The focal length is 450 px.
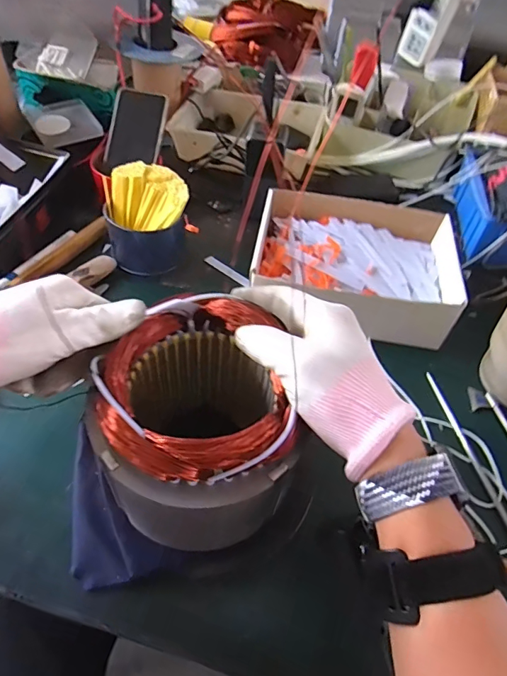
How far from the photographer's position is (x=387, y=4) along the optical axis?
1.053 m

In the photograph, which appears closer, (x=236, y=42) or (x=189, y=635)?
(x=189, y=635)

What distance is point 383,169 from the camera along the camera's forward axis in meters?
0.780

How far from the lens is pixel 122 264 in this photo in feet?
1.912

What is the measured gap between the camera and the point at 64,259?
60.6cm

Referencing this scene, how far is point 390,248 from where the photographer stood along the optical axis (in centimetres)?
59.7

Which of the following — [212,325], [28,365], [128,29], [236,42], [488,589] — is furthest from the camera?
[236,42]

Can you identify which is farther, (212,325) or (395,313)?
(395,313)

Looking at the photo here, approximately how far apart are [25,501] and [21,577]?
2.54 inches

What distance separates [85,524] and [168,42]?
74.2cm

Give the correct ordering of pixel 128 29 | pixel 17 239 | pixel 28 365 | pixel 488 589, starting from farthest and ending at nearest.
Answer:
1. pixel 128 29
2. pixel 17 239
3. pixel 28 365
4. pixel 488 589

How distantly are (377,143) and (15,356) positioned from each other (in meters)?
0.703

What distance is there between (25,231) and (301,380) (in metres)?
0.490

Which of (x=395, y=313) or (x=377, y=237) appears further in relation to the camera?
(x=377, y=237)

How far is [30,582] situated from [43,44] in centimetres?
88.7

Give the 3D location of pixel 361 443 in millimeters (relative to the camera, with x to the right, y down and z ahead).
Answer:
(62, 60, 258)

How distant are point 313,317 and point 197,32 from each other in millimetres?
1112

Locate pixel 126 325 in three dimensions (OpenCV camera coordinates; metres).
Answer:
(-0.084, -0.008, 0.299)

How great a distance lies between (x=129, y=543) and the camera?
1.210 ft

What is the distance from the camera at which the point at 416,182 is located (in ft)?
2.492

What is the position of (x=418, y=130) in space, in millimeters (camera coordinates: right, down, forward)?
(278, -351, 762)

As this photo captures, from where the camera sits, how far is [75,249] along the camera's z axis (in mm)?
614

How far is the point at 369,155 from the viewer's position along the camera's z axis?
774mm
